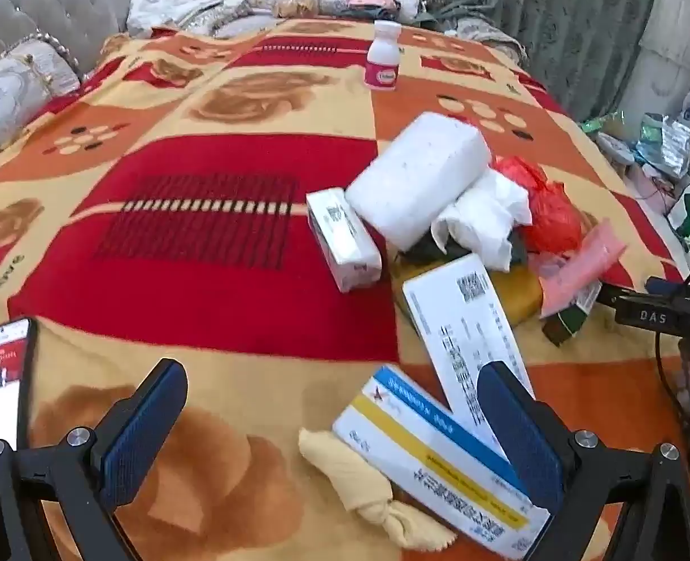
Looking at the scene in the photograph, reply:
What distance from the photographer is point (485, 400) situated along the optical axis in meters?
0.10

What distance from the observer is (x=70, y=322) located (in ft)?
0.61

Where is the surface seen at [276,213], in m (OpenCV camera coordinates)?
(-0.055, -0.053, 0.270)

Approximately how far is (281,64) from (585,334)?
0.58 metres

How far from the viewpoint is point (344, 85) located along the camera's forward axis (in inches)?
17.68

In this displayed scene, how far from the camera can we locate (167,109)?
1.641 feet

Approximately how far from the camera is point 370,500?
0.456ft

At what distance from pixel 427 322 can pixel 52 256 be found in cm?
31.3

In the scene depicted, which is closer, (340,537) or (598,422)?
(340,537)

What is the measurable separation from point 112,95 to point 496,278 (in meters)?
0.73

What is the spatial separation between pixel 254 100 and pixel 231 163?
0.15 metres

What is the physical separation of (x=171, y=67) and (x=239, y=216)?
0.62 metres

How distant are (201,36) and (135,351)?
1139 millimetres

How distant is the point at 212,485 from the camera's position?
0.474 ft

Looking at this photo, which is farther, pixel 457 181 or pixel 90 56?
pixel 90 56

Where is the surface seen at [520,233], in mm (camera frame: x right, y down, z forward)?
(123, -32, 221)

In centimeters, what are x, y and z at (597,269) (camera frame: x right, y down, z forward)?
(15.9, -0.6, 17.6)

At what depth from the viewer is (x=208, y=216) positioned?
0.861 ft

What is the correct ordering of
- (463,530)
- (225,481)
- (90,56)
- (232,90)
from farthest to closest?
(90,56), (232,90), (225,481), (463,530)

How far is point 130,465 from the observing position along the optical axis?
2.56 inches

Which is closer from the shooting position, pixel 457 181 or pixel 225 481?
pixel 225 481

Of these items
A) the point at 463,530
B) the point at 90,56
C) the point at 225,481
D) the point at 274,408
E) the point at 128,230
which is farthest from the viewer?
the point at 90,56

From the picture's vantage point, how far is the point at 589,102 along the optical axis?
173.9 cm
